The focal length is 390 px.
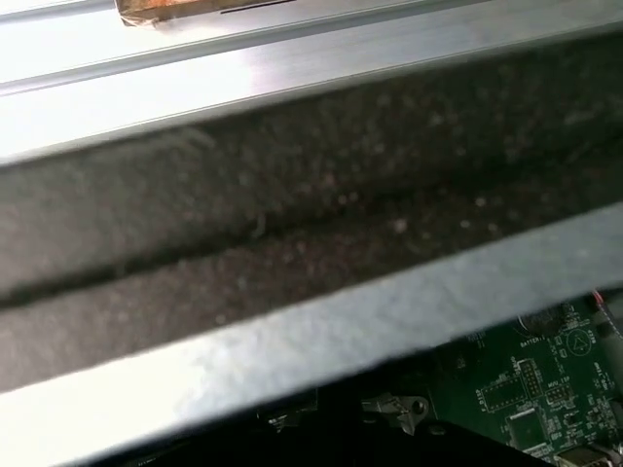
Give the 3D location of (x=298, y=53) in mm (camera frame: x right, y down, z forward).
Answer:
(-8, -105, 217)

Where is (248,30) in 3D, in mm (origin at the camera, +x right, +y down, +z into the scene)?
(-36, -118, 216)

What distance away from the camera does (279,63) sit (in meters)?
0.215

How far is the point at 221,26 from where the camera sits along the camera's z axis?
215 mm

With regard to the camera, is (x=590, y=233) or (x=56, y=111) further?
(x=56, y=111)

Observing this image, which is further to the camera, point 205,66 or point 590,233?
point 205,66

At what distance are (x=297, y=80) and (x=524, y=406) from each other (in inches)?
7.85

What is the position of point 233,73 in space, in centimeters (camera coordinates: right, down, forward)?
(-4.4, -9.1, 21.2)

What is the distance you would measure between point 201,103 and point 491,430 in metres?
0.215

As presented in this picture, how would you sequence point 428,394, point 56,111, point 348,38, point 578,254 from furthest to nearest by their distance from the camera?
point 348,38
point 56,111
point 428,394
point 578,254

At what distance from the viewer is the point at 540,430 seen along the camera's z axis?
172mm

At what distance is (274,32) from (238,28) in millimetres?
20

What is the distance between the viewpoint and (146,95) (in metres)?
0.205

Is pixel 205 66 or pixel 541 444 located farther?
pixel 205 66

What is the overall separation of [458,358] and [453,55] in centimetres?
17.1

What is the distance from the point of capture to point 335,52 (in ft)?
0.720

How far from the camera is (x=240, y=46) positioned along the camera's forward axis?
21.5cm

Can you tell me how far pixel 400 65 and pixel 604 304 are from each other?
159mm

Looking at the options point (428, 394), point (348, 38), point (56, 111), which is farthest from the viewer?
point (348, 38)

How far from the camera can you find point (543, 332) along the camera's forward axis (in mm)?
178

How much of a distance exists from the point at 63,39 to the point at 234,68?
0.093 m

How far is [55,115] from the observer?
0.654ft

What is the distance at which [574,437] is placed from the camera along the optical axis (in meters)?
0.173
